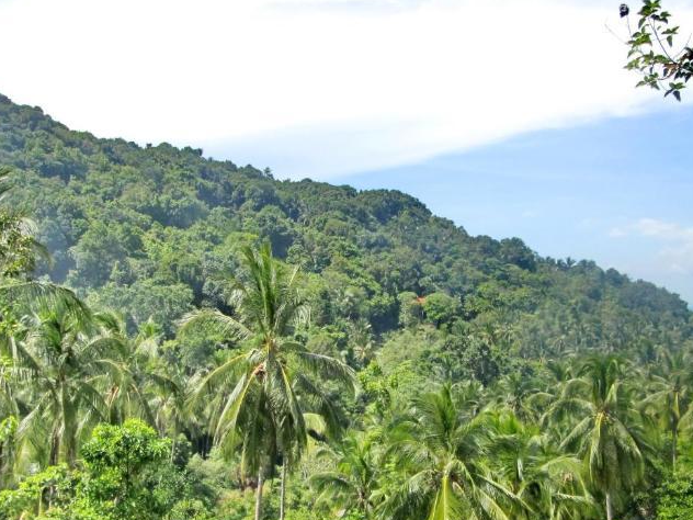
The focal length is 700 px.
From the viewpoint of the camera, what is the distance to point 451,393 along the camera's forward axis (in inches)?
758

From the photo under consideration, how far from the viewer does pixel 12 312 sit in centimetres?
1349

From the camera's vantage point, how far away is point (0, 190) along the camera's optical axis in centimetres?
1631

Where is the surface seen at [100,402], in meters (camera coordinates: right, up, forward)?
(-8.08, -4.68, 22.81)

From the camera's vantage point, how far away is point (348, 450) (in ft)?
83.6

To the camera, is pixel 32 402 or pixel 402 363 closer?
pixel 32 402

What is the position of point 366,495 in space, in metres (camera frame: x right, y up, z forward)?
(0.71, -8.23, 24.06)

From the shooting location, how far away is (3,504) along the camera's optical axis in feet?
38.9

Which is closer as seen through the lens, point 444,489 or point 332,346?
point 444,489

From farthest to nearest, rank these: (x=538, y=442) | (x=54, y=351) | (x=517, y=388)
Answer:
(x=517, y=388) > (x=538, y=442) > (x=54, y=351)

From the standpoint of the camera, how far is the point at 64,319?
20103 millimetres

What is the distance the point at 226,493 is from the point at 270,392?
23.6 meters

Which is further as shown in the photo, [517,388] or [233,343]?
[233,343]

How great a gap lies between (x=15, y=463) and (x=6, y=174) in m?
10.1

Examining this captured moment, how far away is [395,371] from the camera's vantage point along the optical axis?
62418 millimetres

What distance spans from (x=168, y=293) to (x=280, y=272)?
192ft

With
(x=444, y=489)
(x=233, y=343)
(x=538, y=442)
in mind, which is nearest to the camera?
(x=444, y=489)

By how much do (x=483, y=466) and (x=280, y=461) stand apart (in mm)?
22711

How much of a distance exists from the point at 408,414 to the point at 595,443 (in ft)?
26.9

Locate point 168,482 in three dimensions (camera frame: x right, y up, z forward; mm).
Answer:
(-6639, -8288, 25705)

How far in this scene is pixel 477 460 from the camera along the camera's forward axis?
1786cm

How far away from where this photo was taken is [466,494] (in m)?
17.4

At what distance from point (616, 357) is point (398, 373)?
3641 cm
